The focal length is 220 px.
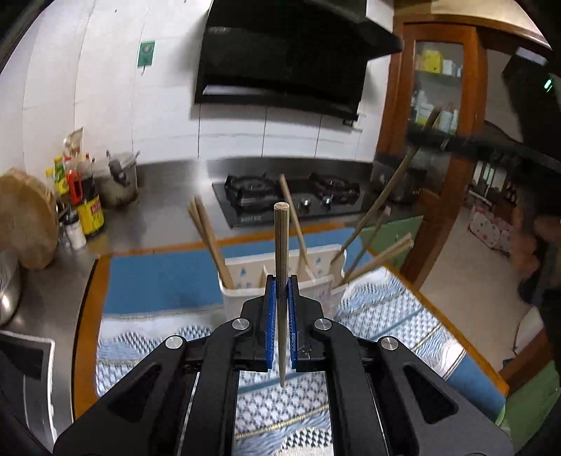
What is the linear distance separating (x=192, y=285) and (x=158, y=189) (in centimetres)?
66.1

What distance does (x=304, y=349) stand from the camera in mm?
69

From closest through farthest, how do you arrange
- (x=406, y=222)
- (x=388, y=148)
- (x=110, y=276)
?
(x=110, y=276), (x=406, y=222), (x=388, y=148)

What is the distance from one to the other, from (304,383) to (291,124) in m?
1.100

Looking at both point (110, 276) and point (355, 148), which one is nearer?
point (110, 276)

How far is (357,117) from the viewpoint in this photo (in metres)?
1.090

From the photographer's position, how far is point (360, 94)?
1.014 m

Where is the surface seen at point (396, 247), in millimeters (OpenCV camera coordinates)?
(155, 29, 268)

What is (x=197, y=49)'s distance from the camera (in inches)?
25.82

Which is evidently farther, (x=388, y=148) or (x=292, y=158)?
(x=388, y=148)

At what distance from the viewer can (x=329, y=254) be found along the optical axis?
0.341 metres

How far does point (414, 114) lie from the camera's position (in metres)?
1.079

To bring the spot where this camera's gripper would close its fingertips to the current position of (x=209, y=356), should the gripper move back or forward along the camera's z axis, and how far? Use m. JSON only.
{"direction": "back", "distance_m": 0.071}

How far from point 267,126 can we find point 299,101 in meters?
0.209

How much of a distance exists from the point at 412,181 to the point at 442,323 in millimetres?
824

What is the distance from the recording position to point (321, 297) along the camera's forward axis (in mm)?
294

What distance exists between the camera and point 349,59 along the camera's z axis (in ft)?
2.815

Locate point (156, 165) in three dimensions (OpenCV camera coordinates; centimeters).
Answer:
(-58.0, -28.0, 84.1)

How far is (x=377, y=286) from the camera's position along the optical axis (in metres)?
0.468

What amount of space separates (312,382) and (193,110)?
1037 millimetres

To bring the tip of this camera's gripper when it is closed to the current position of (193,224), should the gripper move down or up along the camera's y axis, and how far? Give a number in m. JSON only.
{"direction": "up", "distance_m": 0.042}

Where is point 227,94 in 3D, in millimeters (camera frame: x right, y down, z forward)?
(-241, -573, 786)

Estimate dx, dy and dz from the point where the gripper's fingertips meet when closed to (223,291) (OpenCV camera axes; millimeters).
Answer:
(-69, 41, 108)

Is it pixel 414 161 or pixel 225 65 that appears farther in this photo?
pixel 414 161

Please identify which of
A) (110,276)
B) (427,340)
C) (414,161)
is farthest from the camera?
(414,161)

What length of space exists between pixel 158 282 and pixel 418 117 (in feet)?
5.099

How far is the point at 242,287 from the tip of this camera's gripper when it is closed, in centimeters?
19.3
